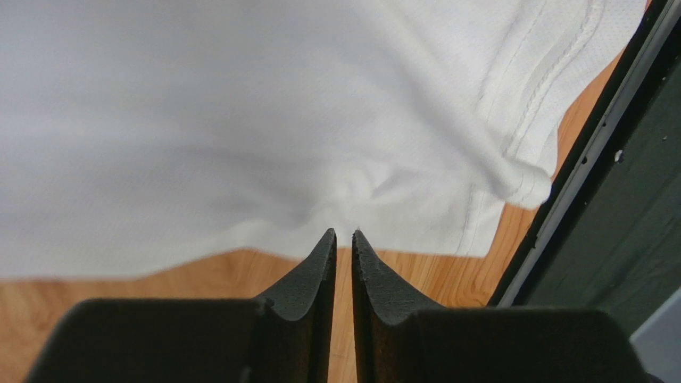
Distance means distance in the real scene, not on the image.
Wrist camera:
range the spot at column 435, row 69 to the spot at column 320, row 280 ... 9.8 cm
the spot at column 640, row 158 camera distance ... 18.0 cm
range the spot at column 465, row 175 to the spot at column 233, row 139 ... 11.2 cm
